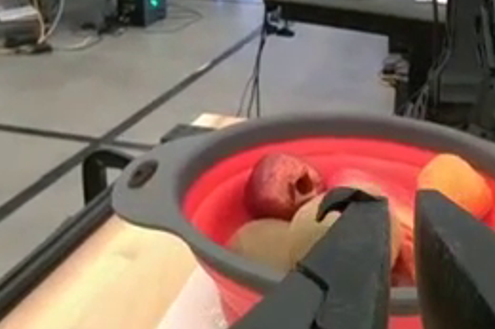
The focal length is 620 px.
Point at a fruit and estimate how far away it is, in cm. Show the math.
Pixel: (286, 181)
Endpoints: (252, 214), (305, 161)
Size in the image = sqrt((305 - 252)^2 + (214 - 161)^2) = 75 px
Physical size: about 4.0 cm
Distance from the camera = focal length * physical size / size in the image = 620 * 4.0 / 75 = 33.1 cm
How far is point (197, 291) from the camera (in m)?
0.34
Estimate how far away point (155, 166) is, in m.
0.32
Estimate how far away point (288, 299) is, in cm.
6.7
